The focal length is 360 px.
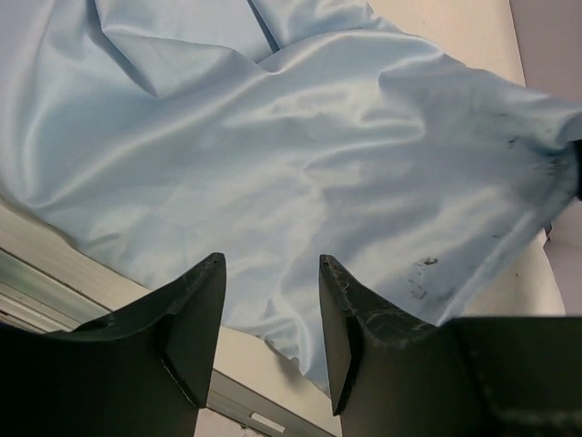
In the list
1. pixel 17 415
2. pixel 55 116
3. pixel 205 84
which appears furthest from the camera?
pixel 205 84

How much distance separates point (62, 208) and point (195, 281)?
0.224 metres

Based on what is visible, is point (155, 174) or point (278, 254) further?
point (278, 254)

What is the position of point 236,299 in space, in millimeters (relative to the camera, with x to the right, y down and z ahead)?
(-52, 85, 389)

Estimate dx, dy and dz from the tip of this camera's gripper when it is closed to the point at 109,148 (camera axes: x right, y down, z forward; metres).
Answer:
(-0.134, -0.075, 0.133)

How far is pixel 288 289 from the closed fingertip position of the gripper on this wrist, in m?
0.284

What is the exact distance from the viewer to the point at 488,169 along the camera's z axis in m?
0.419

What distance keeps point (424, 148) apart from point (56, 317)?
417 mm

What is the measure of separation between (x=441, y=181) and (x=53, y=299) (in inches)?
16.51

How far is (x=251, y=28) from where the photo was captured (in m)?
0.333

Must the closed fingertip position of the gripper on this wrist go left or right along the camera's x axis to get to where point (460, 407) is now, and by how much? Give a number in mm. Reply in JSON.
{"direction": "right", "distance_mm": 23}

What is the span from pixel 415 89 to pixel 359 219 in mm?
165

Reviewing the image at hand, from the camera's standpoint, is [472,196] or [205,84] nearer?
[205,84]

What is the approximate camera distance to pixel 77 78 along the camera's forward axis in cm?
26.4

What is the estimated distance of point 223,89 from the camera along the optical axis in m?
0.318

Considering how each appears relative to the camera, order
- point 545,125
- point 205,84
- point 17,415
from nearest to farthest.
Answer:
point 17,415, point 205,84, point 545,125

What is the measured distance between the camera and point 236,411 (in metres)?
0.426

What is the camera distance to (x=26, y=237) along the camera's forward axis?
0.268 meters

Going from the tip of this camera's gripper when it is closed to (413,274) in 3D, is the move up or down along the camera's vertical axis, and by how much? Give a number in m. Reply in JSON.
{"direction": "down", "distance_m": 0.046}

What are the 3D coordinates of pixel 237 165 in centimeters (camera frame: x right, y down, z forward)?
(-4.5, -5.5, 34.8)

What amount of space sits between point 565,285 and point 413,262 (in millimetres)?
721

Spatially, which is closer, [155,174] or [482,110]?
[155,174]

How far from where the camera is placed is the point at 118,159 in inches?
11.31

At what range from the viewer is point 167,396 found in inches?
3.15

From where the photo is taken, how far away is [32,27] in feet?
0.799

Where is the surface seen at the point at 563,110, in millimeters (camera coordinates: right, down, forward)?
(301, -120, 381)

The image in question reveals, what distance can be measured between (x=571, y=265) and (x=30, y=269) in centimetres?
112.5
